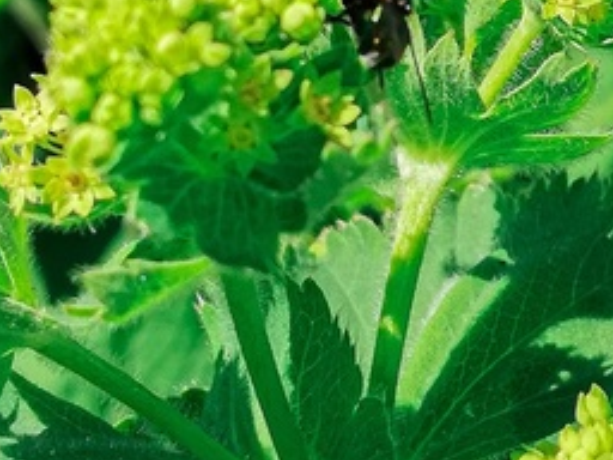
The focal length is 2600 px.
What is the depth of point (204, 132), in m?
0.14
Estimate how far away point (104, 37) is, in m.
0.14
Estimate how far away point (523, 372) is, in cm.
15.5
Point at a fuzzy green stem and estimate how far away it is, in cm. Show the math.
Pixel: (425, 207)
Edge pixels: (372, 389), (532, 5)
Apparent size = √((532 − 372)² + (389 − 5)²) = 416 px
True size ≈ 2.4 cm
Distance from the camera = focal length × true size ÷ apparent size = 2600 × 2.4 ÷ 416 = 15.0 cm
